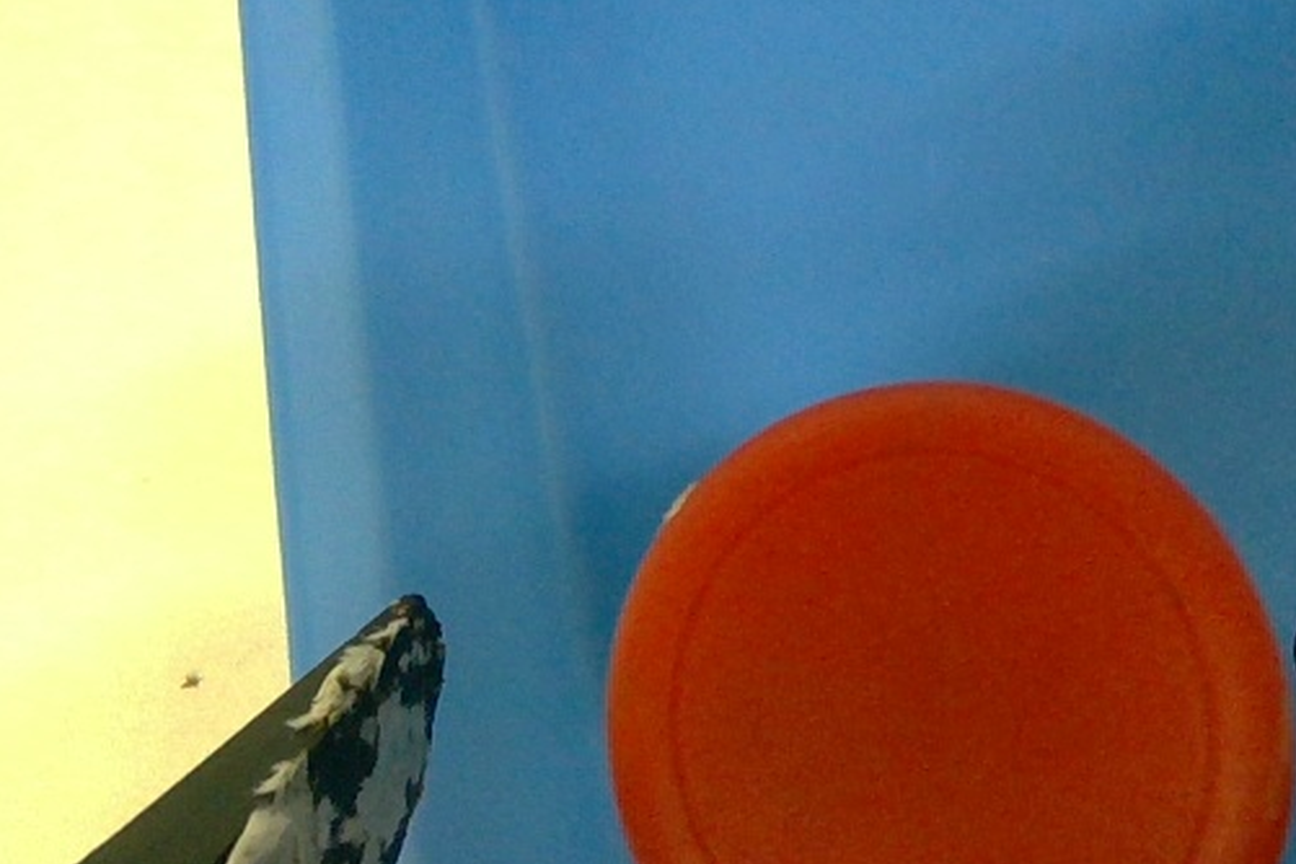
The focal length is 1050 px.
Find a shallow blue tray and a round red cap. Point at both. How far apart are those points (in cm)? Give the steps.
Shallow blue tray: pixel (707, 89), depth ≈ 15.3 cm
Round red cap: pixel (950, 710), depth ≈ 6.0 cm
Offset across the image ≈ 6.6 cm
Depth offset = 15.3 − 6.0 = 9.3 cm
Straight-line distance = √(offset across the image² + depth offset²) = √(6.6² + 9.3²) = 11.4 cm
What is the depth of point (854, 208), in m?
0.143
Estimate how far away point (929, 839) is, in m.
0.063
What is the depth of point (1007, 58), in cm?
14.6
